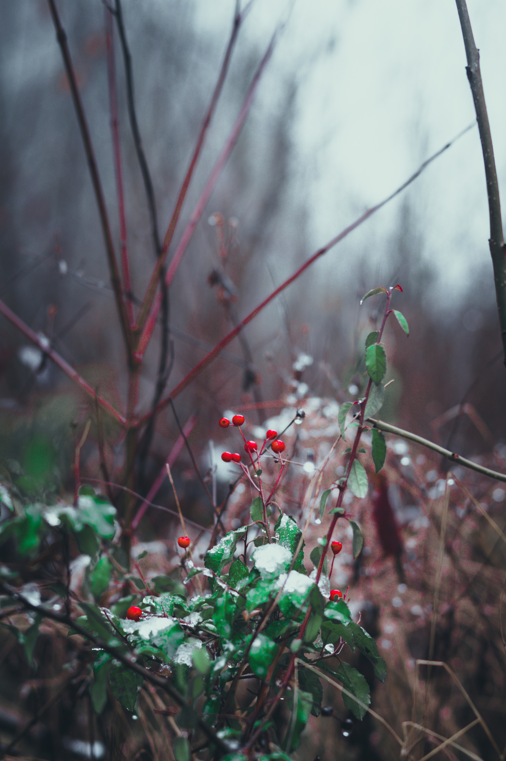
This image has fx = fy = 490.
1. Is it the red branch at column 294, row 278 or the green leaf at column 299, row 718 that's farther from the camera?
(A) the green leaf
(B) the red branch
B
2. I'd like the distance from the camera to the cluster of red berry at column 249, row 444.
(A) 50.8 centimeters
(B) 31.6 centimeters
B
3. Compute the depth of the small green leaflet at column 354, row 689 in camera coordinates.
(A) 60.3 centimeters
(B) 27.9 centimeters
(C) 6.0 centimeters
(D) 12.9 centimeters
B
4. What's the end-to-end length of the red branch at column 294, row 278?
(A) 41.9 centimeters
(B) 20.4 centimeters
A
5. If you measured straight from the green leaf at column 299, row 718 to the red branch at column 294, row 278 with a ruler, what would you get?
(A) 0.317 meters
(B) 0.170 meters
A
